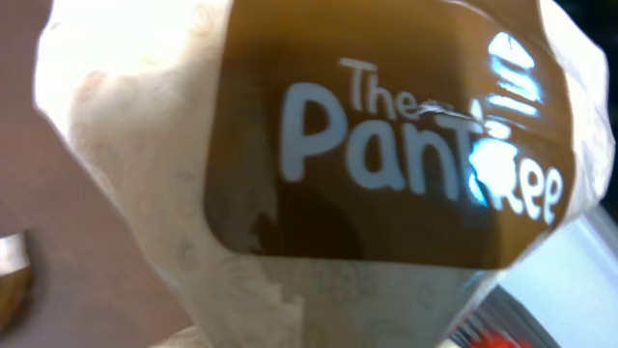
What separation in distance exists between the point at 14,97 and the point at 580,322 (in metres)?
0.89

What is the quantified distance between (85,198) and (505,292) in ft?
1.87

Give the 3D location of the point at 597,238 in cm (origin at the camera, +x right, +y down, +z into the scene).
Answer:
(37.2, 8.3, 40.5)

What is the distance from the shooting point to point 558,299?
0.48 meters

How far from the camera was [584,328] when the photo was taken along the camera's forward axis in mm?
494

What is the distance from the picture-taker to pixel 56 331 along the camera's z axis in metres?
0.35

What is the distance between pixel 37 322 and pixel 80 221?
118 millimetres

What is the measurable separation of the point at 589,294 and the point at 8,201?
2.578 ft

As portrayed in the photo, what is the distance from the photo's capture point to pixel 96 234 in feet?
1.34

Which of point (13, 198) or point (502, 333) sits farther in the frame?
point (502, 333)

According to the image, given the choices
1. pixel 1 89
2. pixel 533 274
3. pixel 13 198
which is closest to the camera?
pixel 13 198

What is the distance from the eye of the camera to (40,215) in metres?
0.38

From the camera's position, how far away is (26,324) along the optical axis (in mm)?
343

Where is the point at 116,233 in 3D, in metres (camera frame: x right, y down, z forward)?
(-0.265, 0.080, 0.422)

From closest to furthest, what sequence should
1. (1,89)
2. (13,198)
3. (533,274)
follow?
(13,198) < (1,89) < (533,274)

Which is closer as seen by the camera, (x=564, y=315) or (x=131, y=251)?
(x=131, y=251)

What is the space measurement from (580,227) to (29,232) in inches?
27.16

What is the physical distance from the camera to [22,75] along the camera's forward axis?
0.43 metres

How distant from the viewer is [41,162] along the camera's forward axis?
40.3 centimetres

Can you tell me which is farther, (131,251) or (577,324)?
(577,324)

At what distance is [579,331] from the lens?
19.81 inches

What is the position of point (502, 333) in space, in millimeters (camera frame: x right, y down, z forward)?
(266, 222, 432)

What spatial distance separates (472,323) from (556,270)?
146mm
